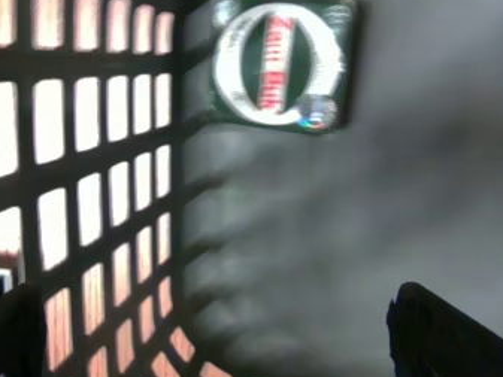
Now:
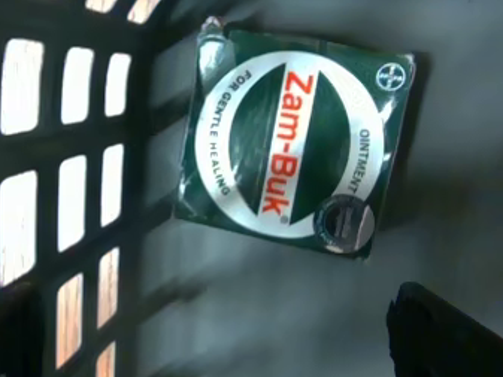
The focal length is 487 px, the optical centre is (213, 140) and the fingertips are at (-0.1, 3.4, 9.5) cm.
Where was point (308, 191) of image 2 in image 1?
[291, 93]
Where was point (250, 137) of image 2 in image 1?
[251, 61]
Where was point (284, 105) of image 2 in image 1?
[272, 38]
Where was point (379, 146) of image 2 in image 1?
[334, 61]
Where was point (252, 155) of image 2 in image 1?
[254, 72]
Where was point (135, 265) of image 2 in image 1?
[179, 161]
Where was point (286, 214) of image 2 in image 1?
[278, 108]
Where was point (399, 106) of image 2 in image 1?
[346, 33]
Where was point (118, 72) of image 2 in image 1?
[161, 25]
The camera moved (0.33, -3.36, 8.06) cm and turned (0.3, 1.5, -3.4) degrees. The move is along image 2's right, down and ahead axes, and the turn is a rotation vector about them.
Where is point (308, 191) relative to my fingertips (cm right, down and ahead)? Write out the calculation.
Match in image 1: (291, 93)
Lens distortion: small
Without the rotation = (291, 93) rotated by (-0.3, -1.5, 3.4) degrees = (281, 100)
Disparity in y = 100 − 191 = -91 px
Pixels from centre = 100 − 140 = -40 px
Depth = (focal length × move down − pixels from centre × move ahead) ÷ disparity = (487 × (-3.36) − (-40) × 8.06) ÷ (-91) = (-1636.32 − (-322.4)) ÷ (-91) = -1313.92 ÷ (-91) = 14.4 cm
Right of the camera = (x − centre x) × depth ÷ focal length = (308 − 213) × 14.4 ÷ 487 = 2.8 cm
Down from the camera = (y − centre y) × depth ÷ focal length = (191 − 140) × 14.4 ÷ 487 = 1.5 cm
From the fingertips = (right, down, depth) − fingertips = (2.8, 1.5, 14.4) − (-0.1, 3.4, 9.5) = (2.9, -1.9, 4.9) cm
Would closing now pinch that exact spot? no
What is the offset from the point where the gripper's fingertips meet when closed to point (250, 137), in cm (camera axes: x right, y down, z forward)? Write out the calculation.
Match in image 1: (251, 61)
Lens distortion: small
Without the rotation = (251, 61) rotated by (-0.3, -1.5, 3.4) degrees = (243, 66)
Disparity in y = 66 − 137 = -71 px
Pixels from centre = 66 − 140 = -74 px
Depth = (focal length × move down − pixels from centre × move ahead) ÷ disparity = (487 × (-3.36) − (-74) × 8.06) ÷ (-71) = (-1636.32 − (-596.44)) ÷ (-71) = -1039.88 ÷ (-71) = 14.6 cm
Right of the camera = (x − centre x) × depth ÷ focal length = (250 − 213) × 14.6 ÷ 487 = 1.1 cm
Down from the camera = (y − centre y) × depth ÷ focal length = (137 − 140) × 14.6 ÷ 487 = -0.1 cm
From the fingertips = (right, down, depth) − fingertips = (1.1, -0.1, 14.6) − (-0.1, 3.4, 9.5) = (1.2, -3.5, 5.1) cm
Would closing now pinch that exact spot? no
